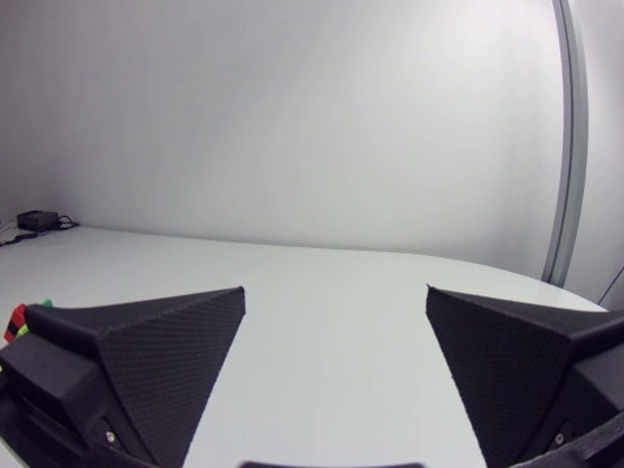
Which has the larger depth value, the point at <324, 280> or the point at <501, 202>?

The point at <501, 202>

Tell me: the point at <258, 72> or the point at <456, 423>, which is nearer the camera?

The point at <456, 423>

The point at <332, 319> or the point at <141, 170>: which one is farther away from the camera?

The point at <141, 170>

Distance of the point at <402, 315> from the lens, in mm?

461 mm

Measure how far the point at <501, 202> and the point at <141, 170> are from each other. (Unit: mm)

1105 mm

